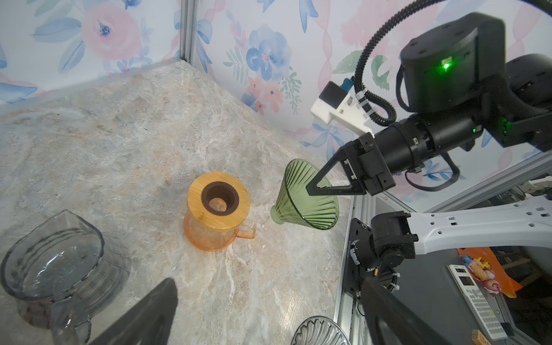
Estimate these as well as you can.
nearer of the spot at pixel <239, 38> and the spot at pixel <262, 231>:
the spot at pixel <262, 231>
nearer of the spot at pixel <488, 196> and the spot at pixel <246, 182>:
the spot at pixel <246, 182>
nearer of the spot at pixel <210, 260> and the spot at pixel <302, 260>:
the spot at pixel <210, 260>
the spot at pixel <488, 196> to the spot at pixel <239, 38> straight line:
34.3 in
measured depth of the spot at pixel <107, 161>:
14.7 in
